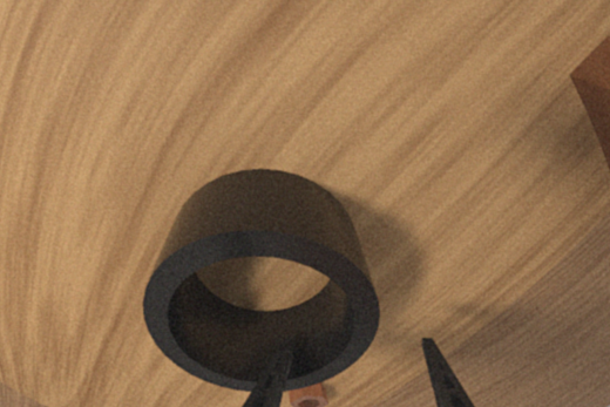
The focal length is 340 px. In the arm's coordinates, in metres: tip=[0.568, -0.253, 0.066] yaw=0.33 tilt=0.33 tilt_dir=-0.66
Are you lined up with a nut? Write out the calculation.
Nut: at (309, 393)
Spot straight below the gripper: (347, 294)
Offset right in the image ≈ -0.032 m
Offset up in the image ≈ -0.084 m
Image right, in the arm's axes = (cos(yaw), sin(yaw)) = (cos(0.33), sin(0.33)) = (0.946, 0.324)
Image up, in the arm's axes = (-sin(yaw), cos(yaw)) = (-0.324, 0.946)
Move = offset right * image right + offset up * image up = -0.032 * (0.946, 0.324) + (-0.084) * (-0.324, 0.946) = (-0.003, -0.090) m
Goal = tip + move = (0.568, -0.253) + (-0.003, -0.090) = (0.565, -0.343) m
Distance to move = sqrt((-0.003)^2 + (-0.090)^2) = 0.090 m
Lined up (within 0.02 m)? 0.090 >= 0.02, so no
